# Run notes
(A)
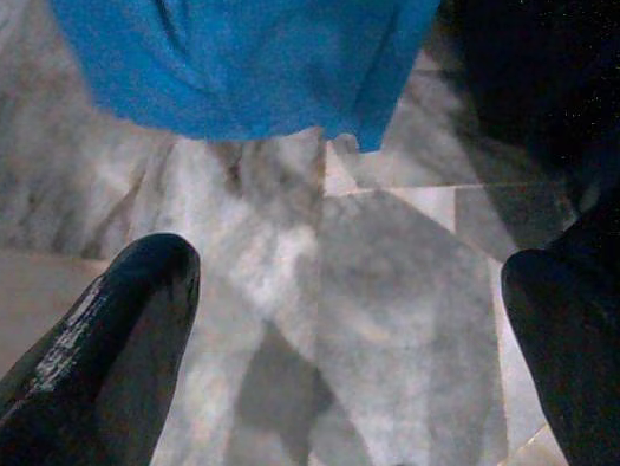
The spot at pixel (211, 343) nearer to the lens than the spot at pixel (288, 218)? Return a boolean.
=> true
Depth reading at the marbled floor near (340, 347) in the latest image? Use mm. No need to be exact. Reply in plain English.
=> 699 millimetres, roughly.
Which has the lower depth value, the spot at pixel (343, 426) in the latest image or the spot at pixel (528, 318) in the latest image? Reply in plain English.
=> The spot at pixel (528, 318) in the latest image is nearer.
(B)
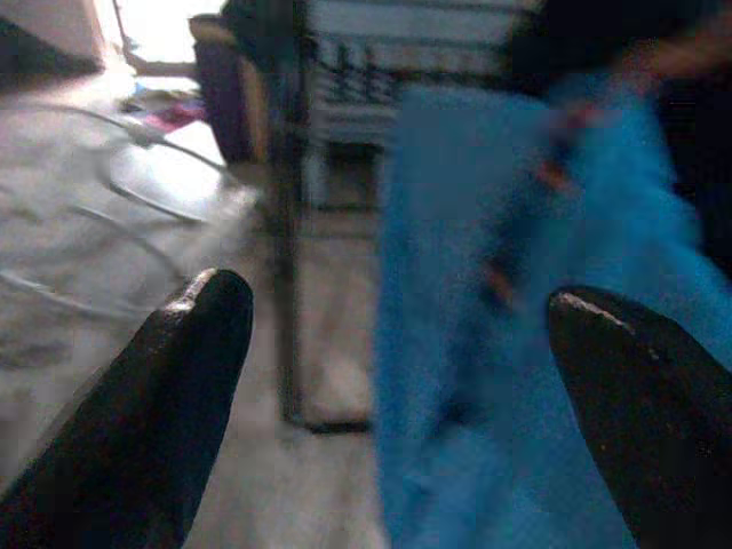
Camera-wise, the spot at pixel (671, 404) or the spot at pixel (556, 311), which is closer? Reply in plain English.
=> It's the spot at pixel (671, 404).
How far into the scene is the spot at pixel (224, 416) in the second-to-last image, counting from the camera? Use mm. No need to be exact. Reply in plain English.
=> 641 millimetres, roughly.
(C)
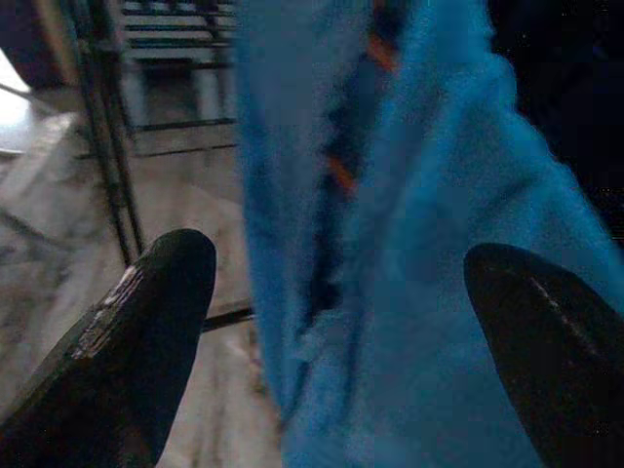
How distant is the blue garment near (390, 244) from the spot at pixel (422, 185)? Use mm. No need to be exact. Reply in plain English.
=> ~24 millimetres
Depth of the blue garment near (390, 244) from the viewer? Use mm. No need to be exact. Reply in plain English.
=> The depth is 127 millimetres.
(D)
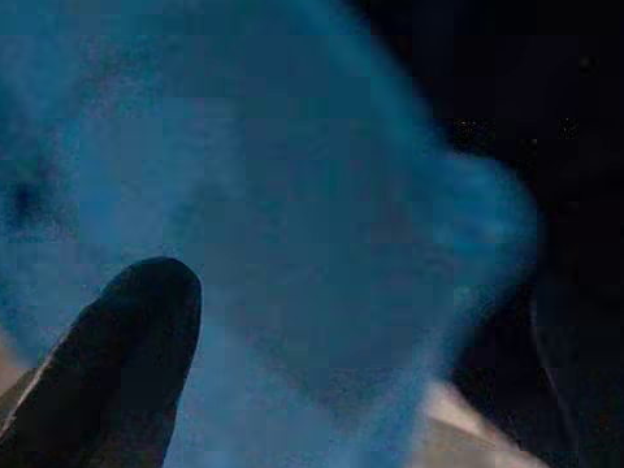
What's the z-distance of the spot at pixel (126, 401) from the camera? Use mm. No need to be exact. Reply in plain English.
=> Around 68 millimetres.
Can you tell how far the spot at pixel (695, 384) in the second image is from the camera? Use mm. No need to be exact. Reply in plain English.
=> About 64 millimetres.
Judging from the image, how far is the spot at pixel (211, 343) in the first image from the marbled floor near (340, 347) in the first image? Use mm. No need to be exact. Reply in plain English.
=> Approximately 185 millimetres.
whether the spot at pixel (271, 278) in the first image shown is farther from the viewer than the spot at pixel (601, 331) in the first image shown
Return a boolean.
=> true
